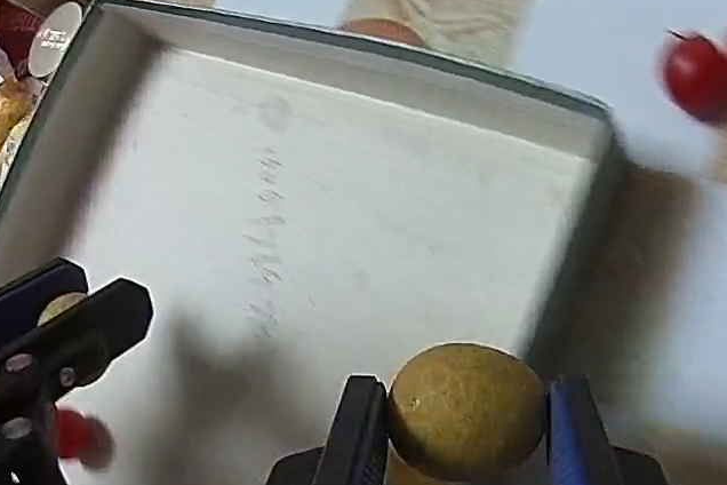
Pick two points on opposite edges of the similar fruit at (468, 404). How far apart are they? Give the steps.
Physical size ~ 2.4 cm
Opposite edges: (468, 343), (468, 482)
Size in pixels = 482 - 343 = 139 px
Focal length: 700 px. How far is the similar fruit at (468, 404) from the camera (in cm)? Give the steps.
Depth = focal length * physical size / size in pixels = 700 * 2.4 / 139 = 12.1 cm
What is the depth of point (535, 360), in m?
0.163
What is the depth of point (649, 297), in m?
0.175
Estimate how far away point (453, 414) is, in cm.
11.1
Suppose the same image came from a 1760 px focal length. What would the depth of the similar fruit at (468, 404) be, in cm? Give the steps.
Depth = focal length * physical size / size in pixels = 1760 * 2.4 / 139 = 30.4 cm
